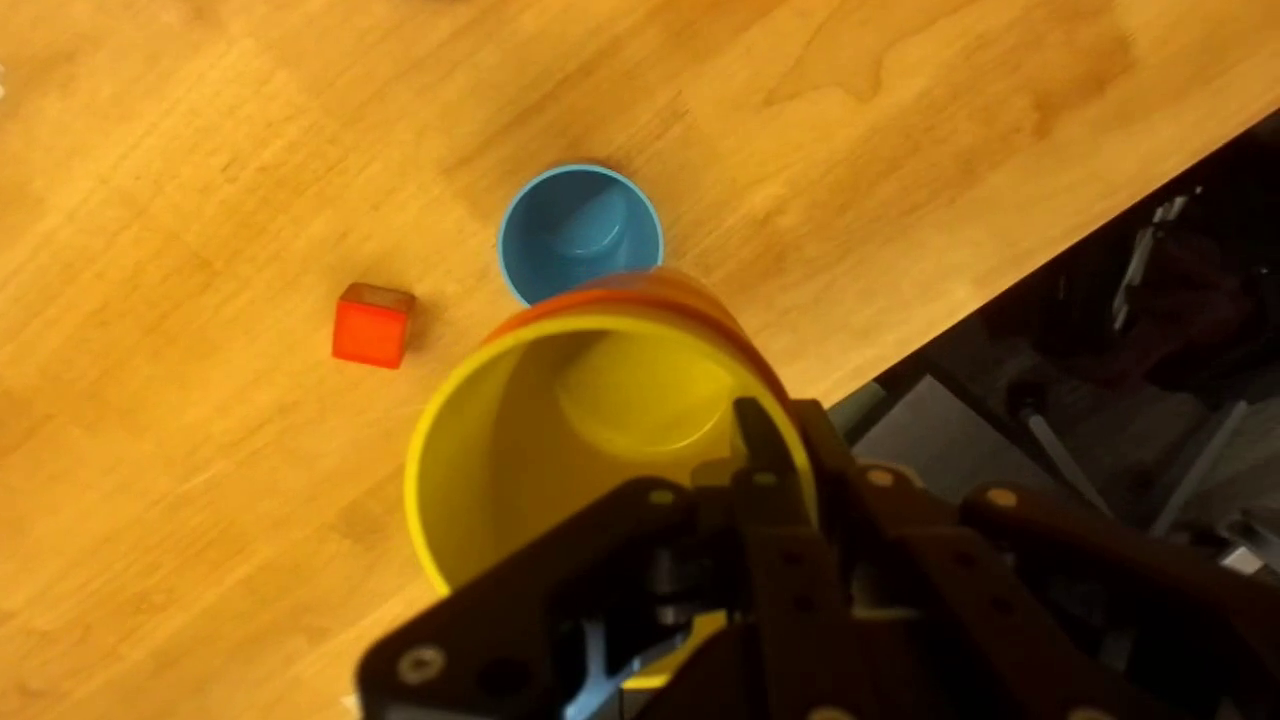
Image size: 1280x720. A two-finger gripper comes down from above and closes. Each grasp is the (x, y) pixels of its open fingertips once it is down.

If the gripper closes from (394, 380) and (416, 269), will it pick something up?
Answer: Yes

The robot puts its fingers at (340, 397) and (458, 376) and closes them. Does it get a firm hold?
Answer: No

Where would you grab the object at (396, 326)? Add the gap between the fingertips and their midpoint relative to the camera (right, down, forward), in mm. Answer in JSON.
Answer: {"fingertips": [[326, 310], [430, 330]], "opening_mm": 59, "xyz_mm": [-154, -25, 428]}

